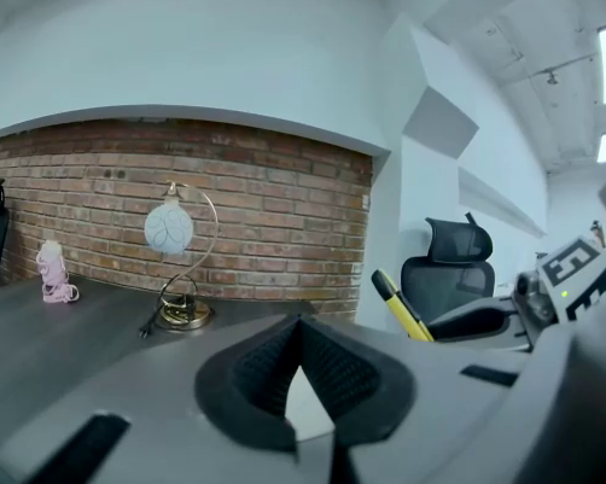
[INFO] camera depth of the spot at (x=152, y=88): 377 mm
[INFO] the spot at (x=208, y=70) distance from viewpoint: 422 mm
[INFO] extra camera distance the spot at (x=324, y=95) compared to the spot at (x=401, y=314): 384 mm
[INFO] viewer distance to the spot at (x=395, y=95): 587 mm
